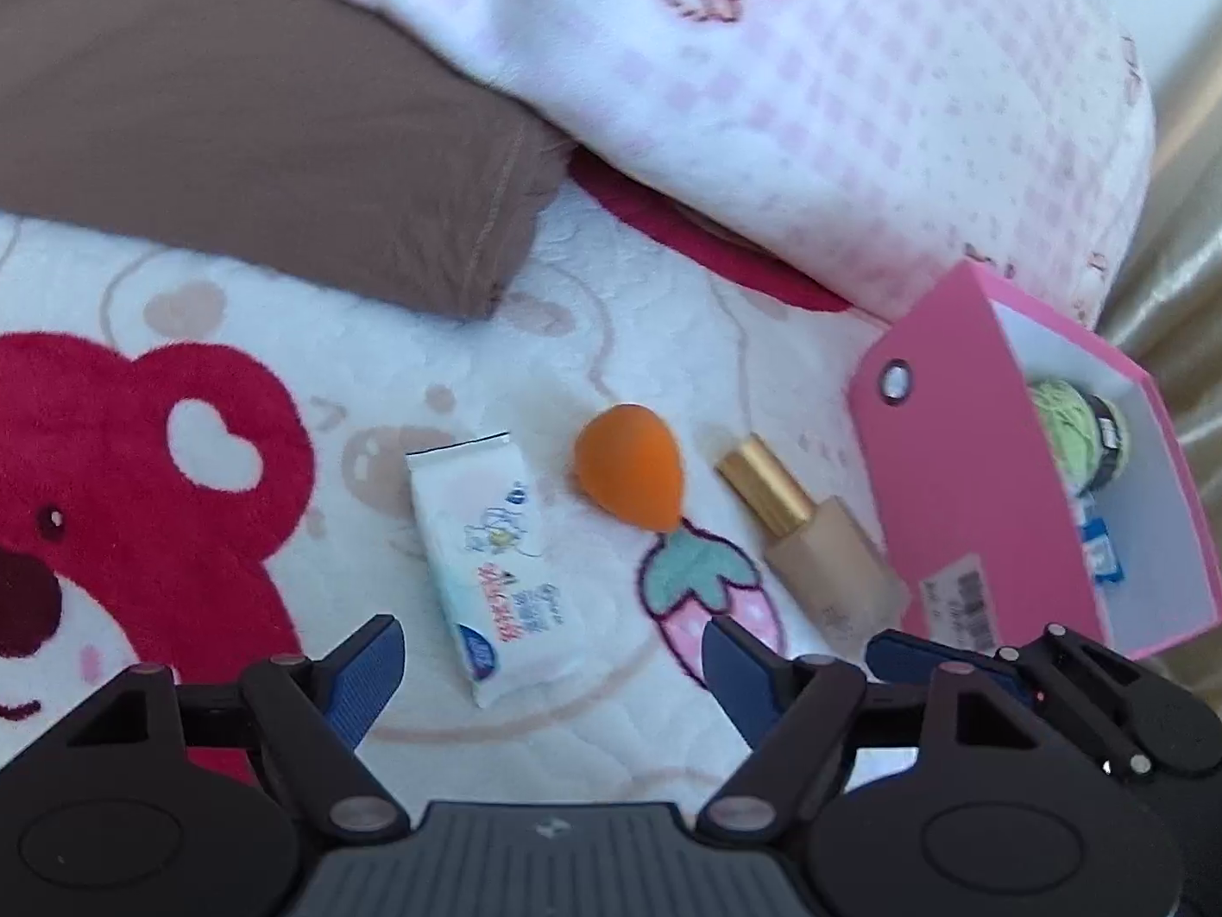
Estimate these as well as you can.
Looking at the picture, what's the actual width of the orange teardrop makeup sponge located at (x=626, y=448), in centimetres? A rough figure will do. Format: JSON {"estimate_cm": 4}
Estimate how far from the lens the pink checked pillow located at (x=885, y=113) is. (in centimetres) A rough figure will do. Format: JSON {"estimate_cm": 27}
Depth estimate for the orange teardrop makeup sponge located at (x=626, y=448), please. (in centimetres) A rough figure will do. Format: JSON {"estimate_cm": 23}
